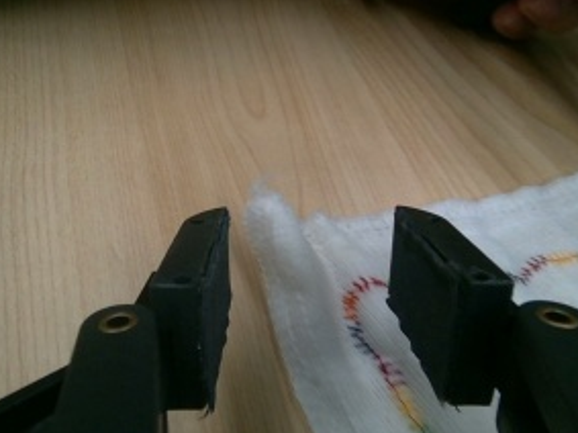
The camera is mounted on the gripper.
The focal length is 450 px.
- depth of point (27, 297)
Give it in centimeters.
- 12.1 centimeters
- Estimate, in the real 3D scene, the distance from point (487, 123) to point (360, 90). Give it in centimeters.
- 5.3 centimeters
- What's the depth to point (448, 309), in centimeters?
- 7.4 centimeters
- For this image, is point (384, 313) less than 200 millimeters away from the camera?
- Yes
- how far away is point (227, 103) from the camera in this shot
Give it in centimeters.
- 16.7 centimeters
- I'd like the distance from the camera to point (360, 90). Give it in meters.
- 0.180 meters
